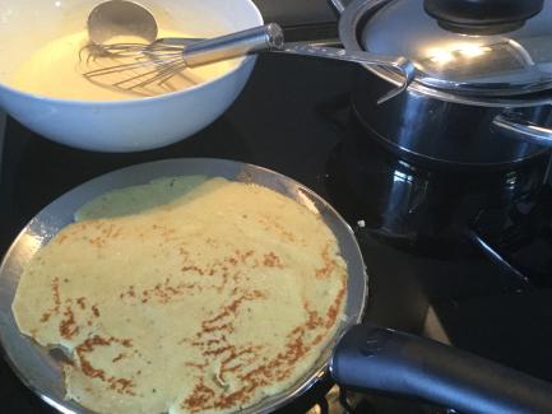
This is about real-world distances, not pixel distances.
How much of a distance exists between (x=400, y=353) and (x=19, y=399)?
330mm

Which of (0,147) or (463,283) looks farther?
(0,147)

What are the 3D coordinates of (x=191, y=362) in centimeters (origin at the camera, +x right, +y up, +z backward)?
(-7, -14, -59)

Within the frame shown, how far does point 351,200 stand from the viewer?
77 centimetres

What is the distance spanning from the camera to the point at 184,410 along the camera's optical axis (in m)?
0.55

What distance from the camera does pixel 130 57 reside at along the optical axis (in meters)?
0.84

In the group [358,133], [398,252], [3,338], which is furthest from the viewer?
[358,133]

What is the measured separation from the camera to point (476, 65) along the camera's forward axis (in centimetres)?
68

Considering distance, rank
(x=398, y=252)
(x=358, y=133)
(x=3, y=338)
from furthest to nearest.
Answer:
(x=358, y=133) → (x=398, y=252) → (x=3, y=338)

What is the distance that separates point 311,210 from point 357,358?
24 cm

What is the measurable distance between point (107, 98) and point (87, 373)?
12.9 inches

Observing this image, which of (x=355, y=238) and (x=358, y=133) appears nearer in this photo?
(x=355, y=238)

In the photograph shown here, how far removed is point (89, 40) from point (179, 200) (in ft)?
0.91

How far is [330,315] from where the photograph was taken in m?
0.62

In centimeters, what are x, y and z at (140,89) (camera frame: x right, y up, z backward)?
(-16, 14, -80)

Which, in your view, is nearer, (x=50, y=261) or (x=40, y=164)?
(x=50, y=261)

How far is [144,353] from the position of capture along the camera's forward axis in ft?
1.94

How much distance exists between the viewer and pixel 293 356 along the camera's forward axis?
0.59 metres

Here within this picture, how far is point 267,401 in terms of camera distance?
0.56 meters

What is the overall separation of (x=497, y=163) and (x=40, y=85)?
0.55 meters

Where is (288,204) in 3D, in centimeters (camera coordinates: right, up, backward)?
(1, 0, -73)

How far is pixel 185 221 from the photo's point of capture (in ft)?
2.34

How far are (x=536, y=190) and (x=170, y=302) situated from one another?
0.44 m
